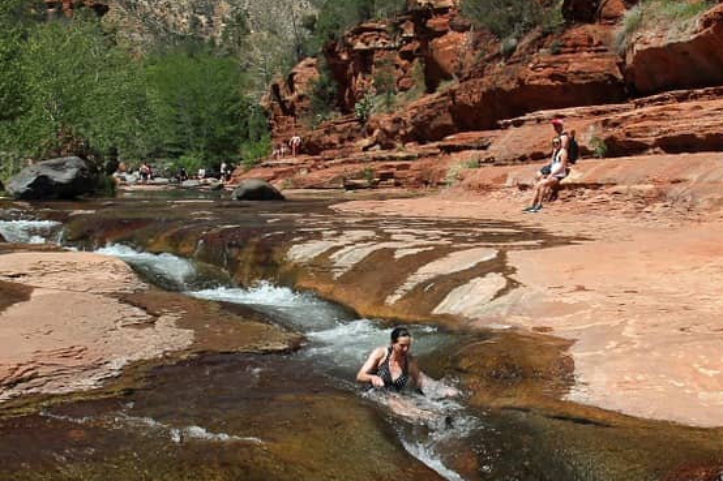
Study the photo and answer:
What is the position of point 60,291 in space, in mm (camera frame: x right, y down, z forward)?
(-3369, 588, 10540)

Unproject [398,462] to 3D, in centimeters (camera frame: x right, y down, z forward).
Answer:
(27, 154, 608)

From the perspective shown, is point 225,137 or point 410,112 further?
point 225,137

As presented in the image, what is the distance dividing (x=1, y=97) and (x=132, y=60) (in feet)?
113

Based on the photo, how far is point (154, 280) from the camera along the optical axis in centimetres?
1284

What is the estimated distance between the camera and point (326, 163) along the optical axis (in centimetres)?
3353

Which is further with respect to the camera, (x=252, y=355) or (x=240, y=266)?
(x=240, y=266)

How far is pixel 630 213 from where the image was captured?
46.8 feet

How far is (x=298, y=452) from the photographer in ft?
19.7

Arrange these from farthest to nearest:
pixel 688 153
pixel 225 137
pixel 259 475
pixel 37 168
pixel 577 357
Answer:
pixel 225 137, pixel 37 168, pixel 688 153, pixel 577 357, pixel 259 475

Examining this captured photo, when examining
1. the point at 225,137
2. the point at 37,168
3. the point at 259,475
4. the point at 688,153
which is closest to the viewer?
the point at 259,475

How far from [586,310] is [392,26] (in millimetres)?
34247

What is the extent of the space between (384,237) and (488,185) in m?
7.07

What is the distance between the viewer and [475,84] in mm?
25728

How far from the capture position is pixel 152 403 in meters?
6.82

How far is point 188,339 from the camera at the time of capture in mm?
8891

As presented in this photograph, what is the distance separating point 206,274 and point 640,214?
6.98 m

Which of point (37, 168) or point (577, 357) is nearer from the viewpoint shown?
point (577, 357)

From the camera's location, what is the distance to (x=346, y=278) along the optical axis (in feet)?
38.5

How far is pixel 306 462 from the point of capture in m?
5.90

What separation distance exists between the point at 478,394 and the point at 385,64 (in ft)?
113

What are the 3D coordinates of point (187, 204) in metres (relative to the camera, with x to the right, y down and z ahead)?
(-4.57, -0.97, 24.41)

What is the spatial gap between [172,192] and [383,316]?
1005 inches
